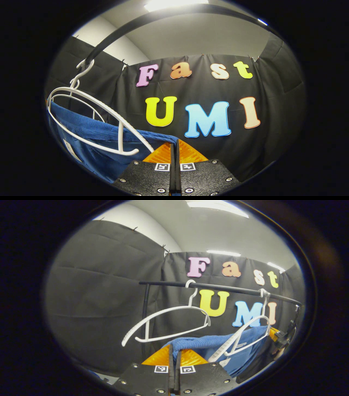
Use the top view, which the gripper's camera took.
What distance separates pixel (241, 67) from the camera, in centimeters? 67.2 cm
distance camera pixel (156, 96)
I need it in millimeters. 828 mm
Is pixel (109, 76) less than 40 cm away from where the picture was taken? no
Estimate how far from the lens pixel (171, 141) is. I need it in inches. 5.2 in
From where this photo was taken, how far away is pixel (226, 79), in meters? 0.695 m
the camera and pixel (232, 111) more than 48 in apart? no
